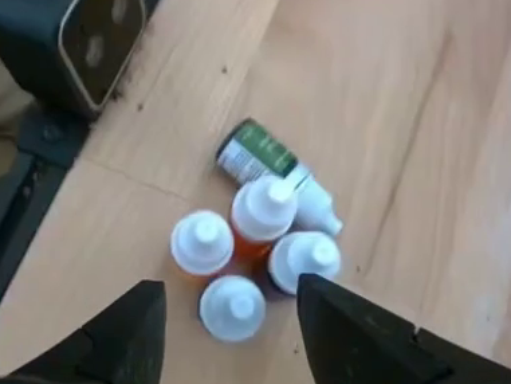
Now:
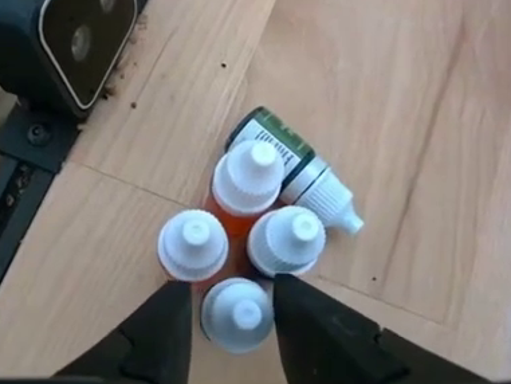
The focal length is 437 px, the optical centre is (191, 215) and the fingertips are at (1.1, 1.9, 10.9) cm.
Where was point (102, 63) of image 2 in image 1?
[112, 69]
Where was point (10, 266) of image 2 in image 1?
[26, 252]
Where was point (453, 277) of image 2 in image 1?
[431, 268]
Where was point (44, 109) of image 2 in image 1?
[59, 110]
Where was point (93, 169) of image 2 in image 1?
[102, 165]
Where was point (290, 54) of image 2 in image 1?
[288, 58]
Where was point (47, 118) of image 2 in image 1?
[61, 118]
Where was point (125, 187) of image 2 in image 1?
[131, 182]
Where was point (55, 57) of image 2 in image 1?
[73, 64]
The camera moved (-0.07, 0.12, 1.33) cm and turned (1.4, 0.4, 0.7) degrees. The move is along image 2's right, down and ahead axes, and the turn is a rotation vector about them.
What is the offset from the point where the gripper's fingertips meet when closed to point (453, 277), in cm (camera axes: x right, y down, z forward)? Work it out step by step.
In image 1: (431, 268)
Lens distortion: small
Without the rotation = (431, 268) rotated by (-1.4, -0.4, -0.7) degrees = (428, 276)
Parallax in x = 428 - 453 = -25 px
Pixels from centre = 428 - 191 = 237 px
Depth = (focal length · move right - pixels from centre · move ahead) / parallax = (437 · (-0.07) - 237 · 1.33) / (-25) = (-30.59 - 315.21) / (-25) = -345.8 / (-25) = 13.8 cm
Right of the camera = (x - centre x) · depth / focal length = (453 - 191) · 13.8 / 437 = 8.3 cm
Down from the camera = (y - centre y) · depth / focal length = (277 - 215) · 13.8 / 437 = 2.0 cm
Offset = (right, down, depth) - fingertips = (8.3, 2.0, 13.8) - (1.1, 1.9, 10.9) = (7.2, 0.1, 2.9) cm
Between the fingers? no
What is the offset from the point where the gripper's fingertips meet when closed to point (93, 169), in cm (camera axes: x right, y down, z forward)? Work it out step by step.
In image 1: (102, 165)
Lens distortion: small
Without the rotation = (102, 165) rotated by (-1.4, -0.4, -0.7) degrees = (99, 177)
Parallax in y = 177 - 169 = 8 px, too small to triangulate
Depth by eye ≈ 14.5 cm
Right of the camera = (x - centre x) · depth / focal length = (93 - 191) · 14.5 / 437 = -3.3 cm
Down from the camera = (y - centre y) · depth / focal length = (169 - 215) · 14.5 / 437 = -1.5 cm
Offset = (right, down, depth) - fingertips = (-3.3, -1.5, 14.5) - (1.1, 1.9, 10.9) = (-4.4, -3.4, 3.6) cm
Between the fingers? no
